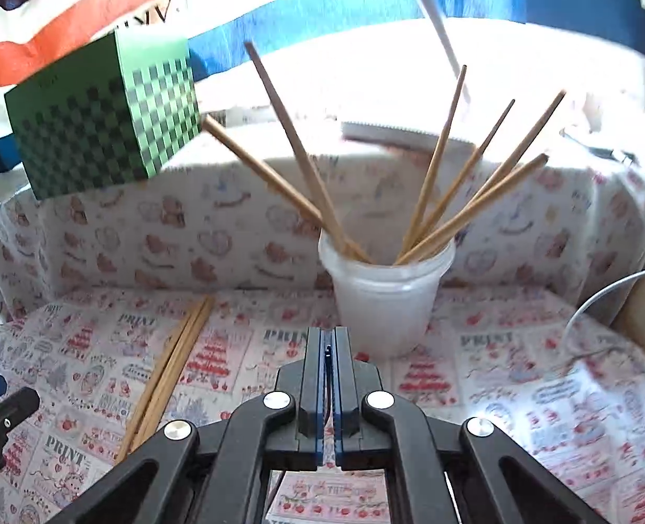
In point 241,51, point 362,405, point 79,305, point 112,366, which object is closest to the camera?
point 362,405

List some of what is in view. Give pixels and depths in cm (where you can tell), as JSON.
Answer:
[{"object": "green checkered box", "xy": [112, 114], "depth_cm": 19.7}, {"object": "white cable", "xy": [635, 276]}, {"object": "white plastic cup", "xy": [384, 297], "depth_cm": 20.3}]

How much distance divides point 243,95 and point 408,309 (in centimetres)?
28.4

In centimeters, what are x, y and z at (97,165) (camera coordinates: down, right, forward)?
(-8.4, -20.0, 22.5)

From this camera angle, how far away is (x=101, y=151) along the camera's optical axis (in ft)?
0.714

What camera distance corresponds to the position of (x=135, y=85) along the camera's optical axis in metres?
0.196

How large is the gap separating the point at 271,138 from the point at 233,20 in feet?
0.523

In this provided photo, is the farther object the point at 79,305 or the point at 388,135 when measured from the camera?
the point at 79,305

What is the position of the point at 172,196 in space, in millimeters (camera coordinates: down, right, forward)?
(-59, -138, 269)

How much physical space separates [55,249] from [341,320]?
1.212 feet

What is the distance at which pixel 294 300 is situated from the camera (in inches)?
12.40

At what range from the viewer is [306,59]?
11.62 inches

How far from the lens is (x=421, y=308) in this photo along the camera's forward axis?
222mm

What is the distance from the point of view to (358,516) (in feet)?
0.492

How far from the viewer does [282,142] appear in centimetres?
27.1

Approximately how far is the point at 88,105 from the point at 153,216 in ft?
0.419

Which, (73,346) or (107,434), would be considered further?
(73,346)

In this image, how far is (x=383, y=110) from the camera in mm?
265
